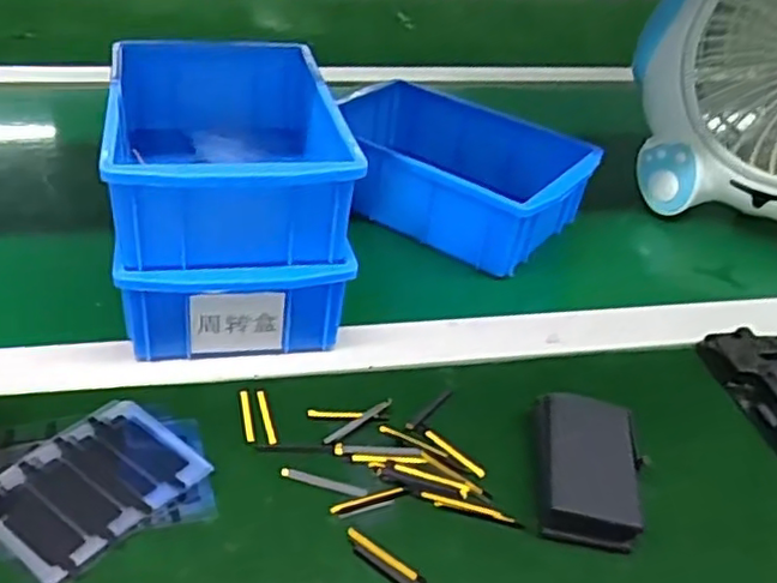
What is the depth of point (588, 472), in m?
0.385
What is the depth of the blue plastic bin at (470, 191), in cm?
60.1
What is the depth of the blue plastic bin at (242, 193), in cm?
46.8
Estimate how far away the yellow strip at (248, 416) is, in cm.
41.6
